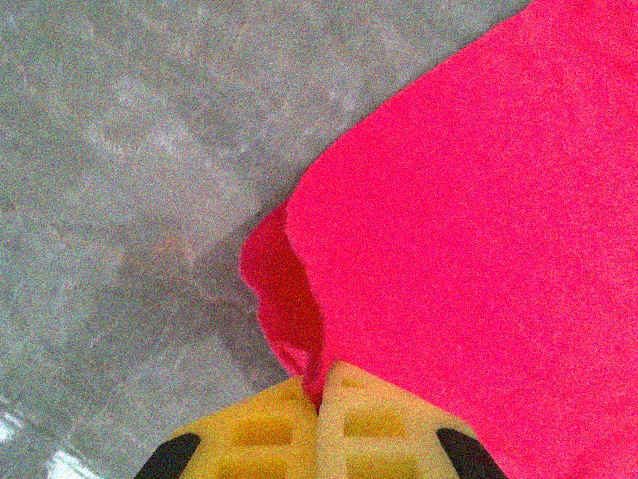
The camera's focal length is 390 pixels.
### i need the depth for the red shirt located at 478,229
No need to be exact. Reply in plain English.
Its depth is about 213mm.

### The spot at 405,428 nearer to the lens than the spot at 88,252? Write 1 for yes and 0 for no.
1

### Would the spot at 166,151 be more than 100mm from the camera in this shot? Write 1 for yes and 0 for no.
1

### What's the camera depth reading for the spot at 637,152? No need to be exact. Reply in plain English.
254mm.

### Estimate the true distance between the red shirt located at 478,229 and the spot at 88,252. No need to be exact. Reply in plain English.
It comes to 197mm.

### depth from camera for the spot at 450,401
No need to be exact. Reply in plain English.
Roughly 207mm.

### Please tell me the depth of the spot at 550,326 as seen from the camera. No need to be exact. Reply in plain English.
About 218mm.

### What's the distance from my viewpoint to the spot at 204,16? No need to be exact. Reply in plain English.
198mm from the camera.

